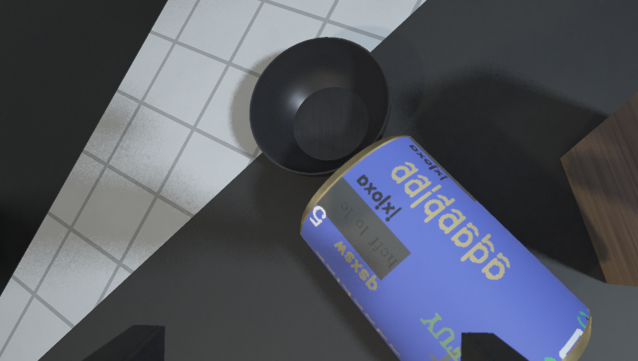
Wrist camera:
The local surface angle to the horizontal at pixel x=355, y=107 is 0°.
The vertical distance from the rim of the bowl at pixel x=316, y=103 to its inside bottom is 0.031 meters.
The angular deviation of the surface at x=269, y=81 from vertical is 10°.
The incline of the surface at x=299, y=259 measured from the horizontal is 0°.
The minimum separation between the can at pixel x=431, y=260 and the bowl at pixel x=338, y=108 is 0.009 meters.
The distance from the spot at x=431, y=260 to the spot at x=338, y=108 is 0.129 meters.
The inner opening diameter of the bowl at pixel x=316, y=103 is 0.080 meters.
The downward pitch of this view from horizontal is 70°.
